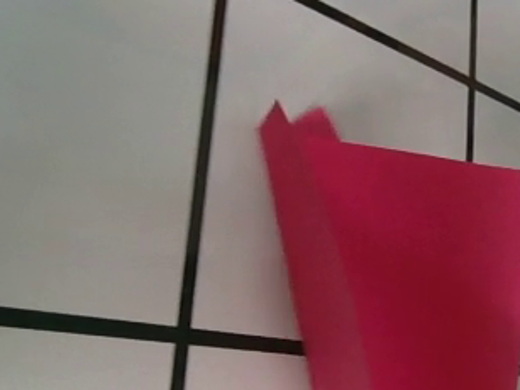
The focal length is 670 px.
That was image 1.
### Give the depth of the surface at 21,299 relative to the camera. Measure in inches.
5.7 inches.

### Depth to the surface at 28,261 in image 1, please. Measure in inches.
5.8 inches.

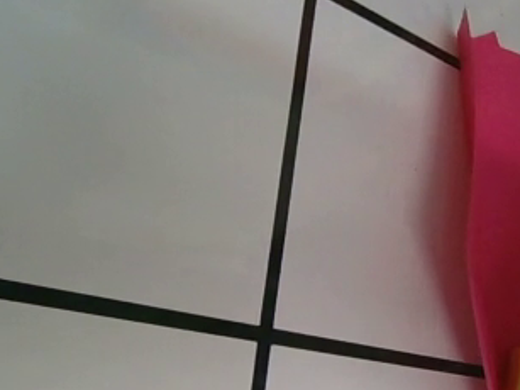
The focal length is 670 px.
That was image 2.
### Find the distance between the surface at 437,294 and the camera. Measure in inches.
7.8 inches.

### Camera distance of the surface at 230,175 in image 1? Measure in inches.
7.0 inches.

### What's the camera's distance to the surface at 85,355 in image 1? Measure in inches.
5.9 inches.

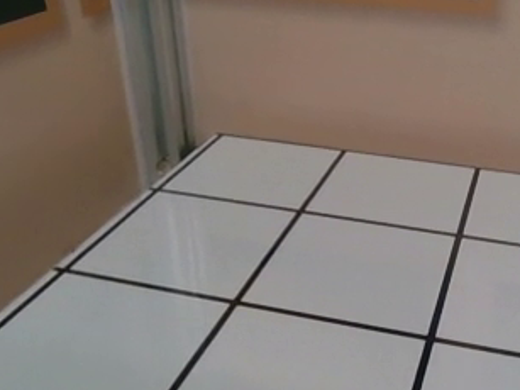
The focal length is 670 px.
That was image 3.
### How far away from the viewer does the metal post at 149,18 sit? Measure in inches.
19.7 inches.

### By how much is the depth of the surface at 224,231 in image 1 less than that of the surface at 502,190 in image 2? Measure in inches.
1.8 inches.

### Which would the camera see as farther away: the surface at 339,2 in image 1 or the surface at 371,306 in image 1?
The surface at 339,2 in image 1.

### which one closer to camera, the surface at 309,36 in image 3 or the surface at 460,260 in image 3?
The surface at 460,260 in image 3.

